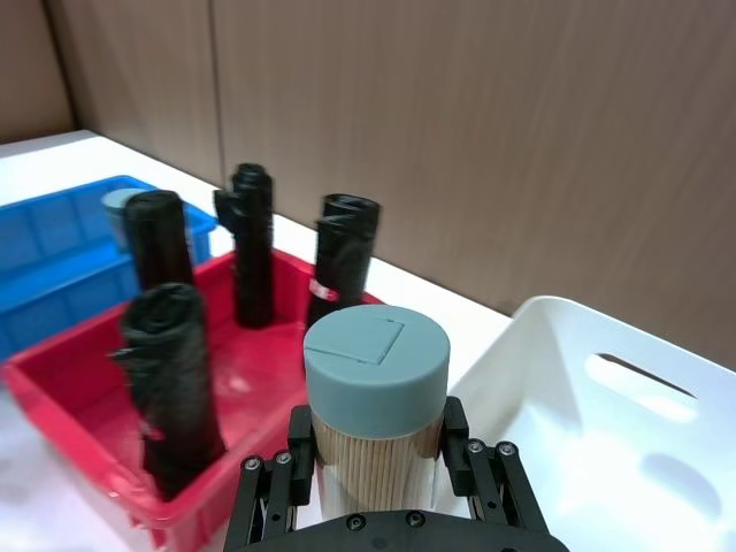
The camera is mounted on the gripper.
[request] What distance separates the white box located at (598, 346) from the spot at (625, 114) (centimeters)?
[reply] 19.7 cm
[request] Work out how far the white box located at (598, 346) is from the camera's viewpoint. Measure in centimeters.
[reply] 35.5 cm
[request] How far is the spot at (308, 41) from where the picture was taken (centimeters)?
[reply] 51.9 cm
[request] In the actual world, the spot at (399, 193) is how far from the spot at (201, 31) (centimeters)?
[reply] 35.2 cm
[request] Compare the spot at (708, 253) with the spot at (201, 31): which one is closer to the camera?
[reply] The spot at (708, 253)
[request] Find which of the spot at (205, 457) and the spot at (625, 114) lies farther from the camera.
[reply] The spot at (625, 114)
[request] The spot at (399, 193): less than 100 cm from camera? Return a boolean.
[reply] True
